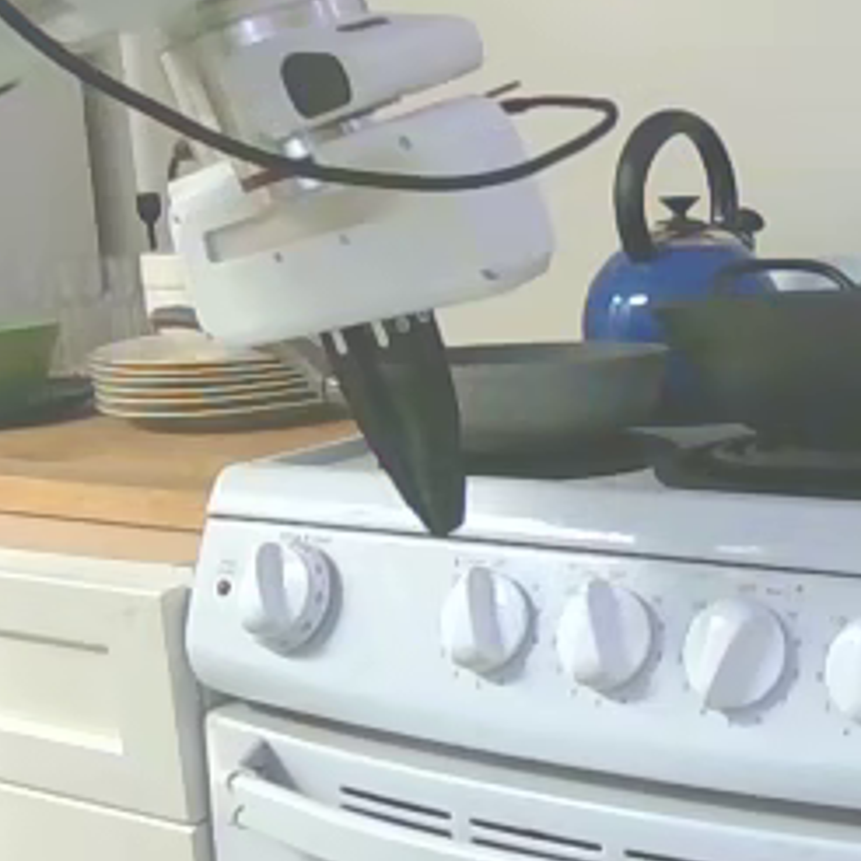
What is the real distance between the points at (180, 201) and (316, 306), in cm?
8.7
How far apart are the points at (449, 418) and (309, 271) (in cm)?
8.4
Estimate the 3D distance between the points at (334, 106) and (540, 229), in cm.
8.7
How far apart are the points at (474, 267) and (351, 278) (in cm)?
7.1
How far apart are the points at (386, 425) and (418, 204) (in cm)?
11.3
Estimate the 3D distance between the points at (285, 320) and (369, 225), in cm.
7.9
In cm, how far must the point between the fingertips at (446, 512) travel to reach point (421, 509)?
1.2
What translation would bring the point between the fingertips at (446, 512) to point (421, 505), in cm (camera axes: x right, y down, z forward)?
-0.9, -0.4, -0.8
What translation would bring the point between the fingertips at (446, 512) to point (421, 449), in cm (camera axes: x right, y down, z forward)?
-0.7, -2.9, -2.4
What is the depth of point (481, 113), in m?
0.52
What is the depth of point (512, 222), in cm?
51.5
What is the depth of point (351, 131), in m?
0.51
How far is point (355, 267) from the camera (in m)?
0.55
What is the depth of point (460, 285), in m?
0.52
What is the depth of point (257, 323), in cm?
60.5
